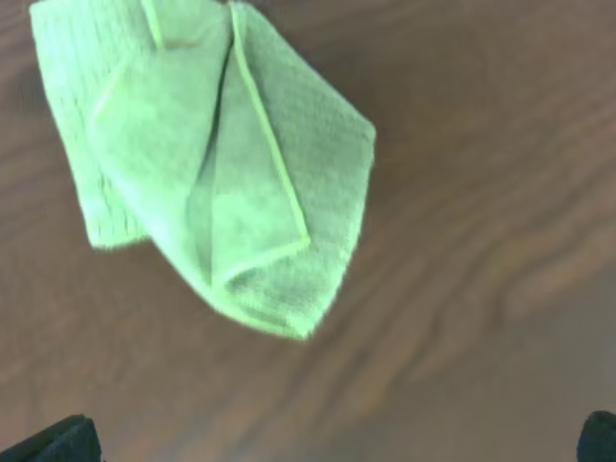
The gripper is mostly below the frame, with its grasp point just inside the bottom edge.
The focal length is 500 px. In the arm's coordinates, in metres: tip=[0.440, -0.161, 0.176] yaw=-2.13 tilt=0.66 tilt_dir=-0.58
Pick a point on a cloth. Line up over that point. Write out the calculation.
Cloth: at (219, 145)
Going straight down, the gripper lands at: (327, 411)
Error right in the picture ≈ -0.063 m
Error up in the picture ≈ 0.146 m
Picture right, in the arm's axes = (cos(yaw), sin(yaw)) = (cos(-2.13), sin(-2.13)) = (-0.531, -0.848)
Picture up, in the arm's axes = (-sin(yaw), cos(yaw)) = (0.848, -0.531)
Move = error right × picture right + error up × picture up = -0.063 × (-0.531, -0.848) + 0.146 × (0.848, -0.531) = (0.157, -0.024) m
Target = tip + move = (0.440, -0.161) + (0.157, -0.024) = (0.597, -0.185) m
Distance to move = √(0.157² + (-0.024)²) = 0.159 m
Lined up to begin with (within 0.02 m)? 0.159 ≥ 0.02, so no
